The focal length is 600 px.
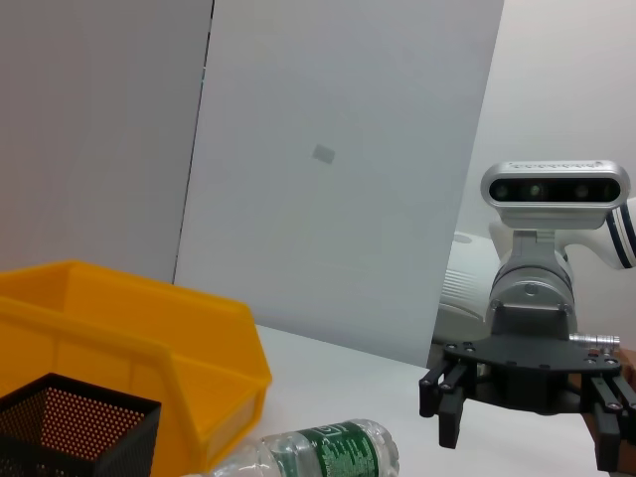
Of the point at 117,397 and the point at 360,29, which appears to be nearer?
the point at 117,397

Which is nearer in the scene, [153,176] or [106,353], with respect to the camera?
[106,353]

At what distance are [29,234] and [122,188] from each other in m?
0.164

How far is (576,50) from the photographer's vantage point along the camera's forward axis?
7.221ft

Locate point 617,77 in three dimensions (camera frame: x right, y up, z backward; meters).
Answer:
(1.095, 0.589, -2.187)

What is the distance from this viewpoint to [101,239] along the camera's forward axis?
2.384ft

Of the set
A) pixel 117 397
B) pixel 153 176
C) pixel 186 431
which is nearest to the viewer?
pixel 117 397

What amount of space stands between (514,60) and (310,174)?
5.632ft

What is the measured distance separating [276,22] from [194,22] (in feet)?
0.380

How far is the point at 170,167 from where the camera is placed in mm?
854

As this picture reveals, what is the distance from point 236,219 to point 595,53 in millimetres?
1825

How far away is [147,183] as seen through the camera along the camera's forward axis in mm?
802

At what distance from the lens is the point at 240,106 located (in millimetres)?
889

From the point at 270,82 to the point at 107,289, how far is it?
44.0cm

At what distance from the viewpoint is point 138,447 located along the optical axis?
0.315 m

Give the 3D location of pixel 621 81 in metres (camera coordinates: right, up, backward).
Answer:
(1.109, 0.571, -2.186)

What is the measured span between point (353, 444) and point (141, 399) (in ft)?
0.588

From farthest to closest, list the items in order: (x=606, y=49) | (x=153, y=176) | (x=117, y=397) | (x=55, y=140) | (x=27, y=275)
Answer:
(x=606, y=49) → (x=153, y=176) → (x=55, y=140) → (x=27, y=275) → (x=117, y=397)

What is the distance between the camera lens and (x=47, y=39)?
1.872 ft

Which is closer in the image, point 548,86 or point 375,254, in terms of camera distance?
point 375,254

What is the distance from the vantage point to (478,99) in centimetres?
82.4

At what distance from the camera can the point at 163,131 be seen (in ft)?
2.674

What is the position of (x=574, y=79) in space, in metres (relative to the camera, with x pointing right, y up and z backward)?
(0.953, 0.589, -2.214)
